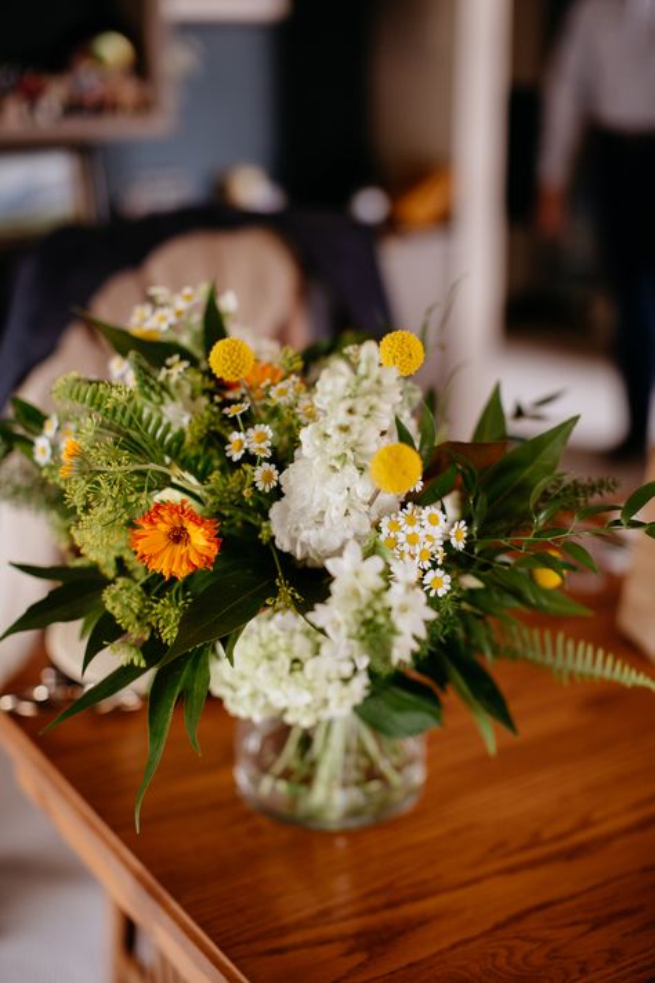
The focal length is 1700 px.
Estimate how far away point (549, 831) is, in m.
1.13
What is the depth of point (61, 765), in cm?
120.0
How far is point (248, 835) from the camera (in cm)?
113.1
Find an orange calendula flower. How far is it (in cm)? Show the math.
Location: (176, 539)
Edges: (130, 534), (220, 545)
Size in pixels = √((220 − 130)² + (545 − 534)²) = 91 px
Real size ≈ 5.1 cm
Depth = focal length × real size / size in pixels = 1700 × 5.1 / 91 = 95.3 cm
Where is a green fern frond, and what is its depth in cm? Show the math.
Location: (125, 415)
Edges: (60, 379), (180, 450)
Size in pixels = √((180 − 60)² + (450 − 379)²) = 139 px
Real size ≈ 8.3 cm
Depth = focal length × real size / size in pixels = 1700 × 8.3 / 139 = 101.5 cm
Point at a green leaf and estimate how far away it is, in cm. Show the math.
Location: (160, 721)
Edges: (137, 831), (177, 660)
Size in pixels = √((177 − 137)² + (831 − 660)²) = 176 px
Real size ≈ 10.2 cm
Depth = focal length × real size / size in pixels = 1700 × 10.2 / 176 = 98.5 cm
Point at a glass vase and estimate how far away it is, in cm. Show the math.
Location: (328, 772)
Edges: (235, 765), (424, 779)
Size in pixels = √((424 − 235)² + (779 − 765)²) = 190 px
Real size ≈ 12.8 cm
Depth = focal length × real size / size in pixels = 1700 × 12.8 / 190 = 114.5 cm
